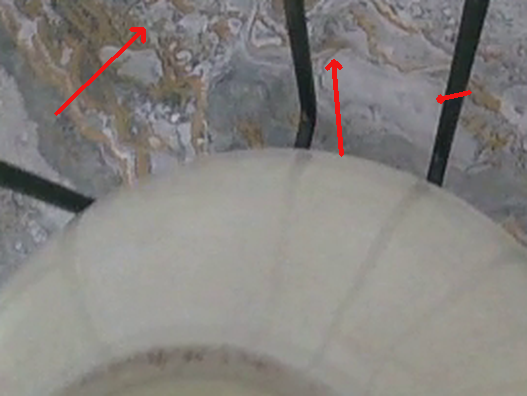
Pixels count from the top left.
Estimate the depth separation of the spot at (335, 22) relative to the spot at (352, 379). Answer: About 4.0 inches.
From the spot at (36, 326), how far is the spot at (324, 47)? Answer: About 4.4 inches.
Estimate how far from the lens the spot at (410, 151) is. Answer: About 6.6 inches.
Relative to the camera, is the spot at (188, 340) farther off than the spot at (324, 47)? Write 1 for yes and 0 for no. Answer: 0
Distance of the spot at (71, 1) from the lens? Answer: About 7.4 inches.
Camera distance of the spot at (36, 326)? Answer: About 3.3 inches.
